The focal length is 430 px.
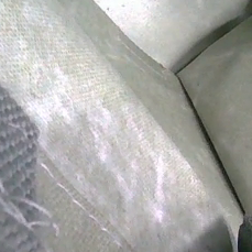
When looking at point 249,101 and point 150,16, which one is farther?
point 150,16

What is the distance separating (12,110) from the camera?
0.09 meters

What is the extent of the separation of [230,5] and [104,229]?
0.29 meters

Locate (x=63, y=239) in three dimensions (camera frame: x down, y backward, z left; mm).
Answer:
(23, -88, 13)

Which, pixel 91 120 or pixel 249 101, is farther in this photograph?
pixel 249 101

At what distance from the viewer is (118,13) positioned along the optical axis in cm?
33.0

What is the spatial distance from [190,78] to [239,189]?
113mm

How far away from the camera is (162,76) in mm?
316

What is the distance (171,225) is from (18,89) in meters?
0.05

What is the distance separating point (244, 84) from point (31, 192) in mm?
213

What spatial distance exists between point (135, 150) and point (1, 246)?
5.4 cm

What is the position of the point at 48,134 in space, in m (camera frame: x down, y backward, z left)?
(0.002, -0.100, 0.017)

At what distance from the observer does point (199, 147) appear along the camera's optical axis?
0.26 m

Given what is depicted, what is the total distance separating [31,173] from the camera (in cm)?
9.0

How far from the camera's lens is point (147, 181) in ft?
0.39

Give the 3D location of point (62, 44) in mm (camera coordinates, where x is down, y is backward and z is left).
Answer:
(-21, -119, 16)

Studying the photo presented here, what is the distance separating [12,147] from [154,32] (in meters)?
0.27

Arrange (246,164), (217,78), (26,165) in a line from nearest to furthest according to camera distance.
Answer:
(26,165)
(246,164)
(217,78)

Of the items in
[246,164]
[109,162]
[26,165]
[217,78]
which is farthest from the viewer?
[217,78]

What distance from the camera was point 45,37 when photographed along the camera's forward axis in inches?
4.50

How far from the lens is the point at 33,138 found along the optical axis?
96 mm

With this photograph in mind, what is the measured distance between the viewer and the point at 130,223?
107 mm

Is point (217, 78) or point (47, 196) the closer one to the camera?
point (47, 196)
